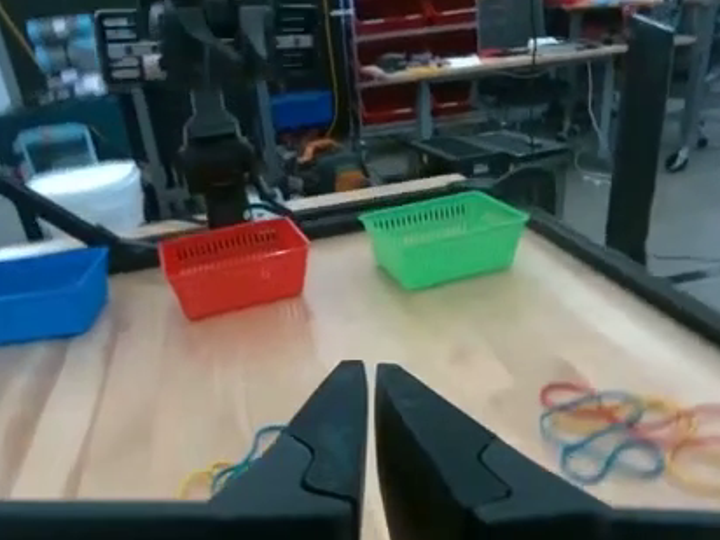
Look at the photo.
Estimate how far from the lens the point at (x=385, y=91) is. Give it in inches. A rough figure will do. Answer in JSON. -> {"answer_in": 148}
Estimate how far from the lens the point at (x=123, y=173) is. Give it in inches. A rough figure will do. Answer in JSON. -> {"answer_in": 86}
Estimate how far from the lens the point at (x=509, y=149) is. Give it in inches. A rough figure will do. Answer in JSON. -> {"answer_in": 88}
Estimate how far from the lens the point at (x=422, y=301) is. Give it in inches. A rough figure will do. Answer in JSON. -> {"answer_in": 22}
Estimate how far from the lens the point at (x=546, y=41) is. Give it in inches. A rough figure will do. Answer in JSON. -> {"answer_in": 135}
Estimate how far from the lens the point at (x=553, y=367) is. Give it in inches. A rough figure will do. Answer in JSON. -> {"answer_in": 18}
